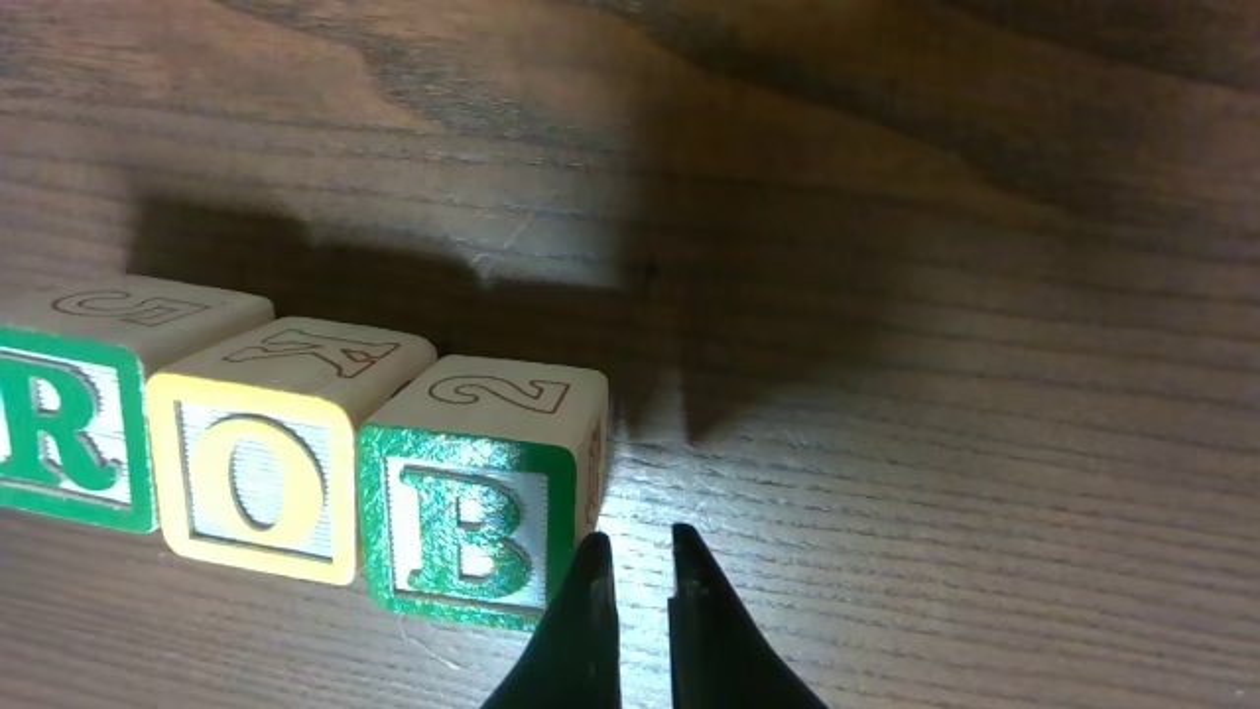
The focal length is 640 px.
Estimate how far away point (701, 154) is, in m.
0.10
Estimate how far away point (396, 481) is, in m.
0.09
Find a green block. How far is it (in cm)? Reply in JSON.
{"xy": [75, 471], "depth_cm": 9.2}
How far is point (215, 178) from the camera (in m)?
0.11
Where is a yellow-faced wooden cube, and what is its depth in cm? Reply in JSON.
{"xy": [260, 404], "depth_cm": 8.5}
